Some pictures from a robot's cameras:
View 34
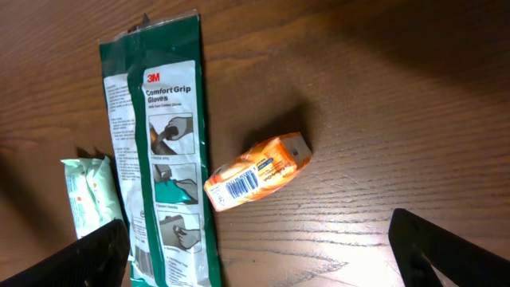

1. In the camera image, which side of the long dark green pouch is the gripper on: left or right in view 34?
right
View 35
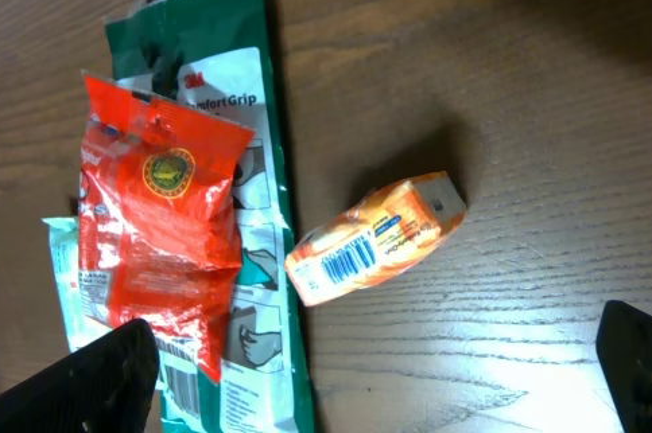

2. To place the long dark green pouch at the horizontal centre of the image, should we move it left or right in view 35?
right
